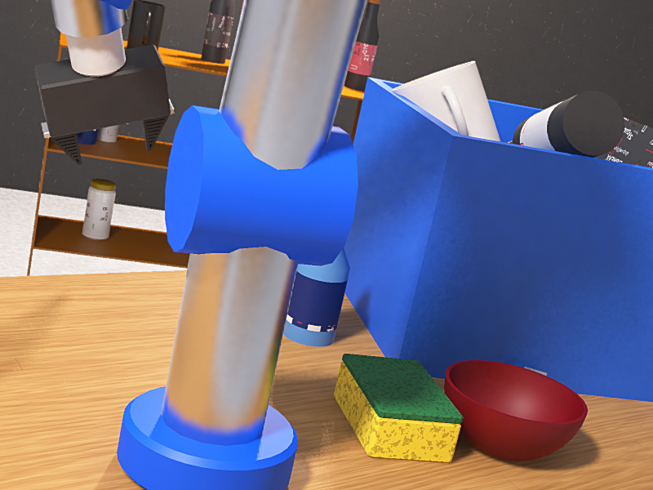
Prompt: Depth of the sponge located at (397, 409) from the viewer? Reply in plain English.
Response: About 80.4cm from the camera.

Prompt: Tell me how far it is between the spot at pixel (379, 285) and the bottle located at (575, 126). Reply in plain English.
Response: I get 23.7cm.

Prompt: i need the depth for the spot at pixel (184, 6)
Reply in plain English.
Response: About 375.7cm.

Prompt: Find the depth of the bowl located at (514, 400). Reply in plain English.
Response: The bowl located at (514, 400) sits about 91.5cm away.

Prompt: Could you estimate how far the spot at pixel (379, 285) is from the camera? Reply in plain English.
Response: Its depth is about 105.8cm.

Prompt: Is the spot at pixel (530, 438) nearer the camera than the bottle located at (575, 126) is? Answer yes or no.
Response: Yes.

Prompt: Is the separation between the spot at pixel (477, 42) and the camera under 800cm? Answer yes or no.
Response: Yes.

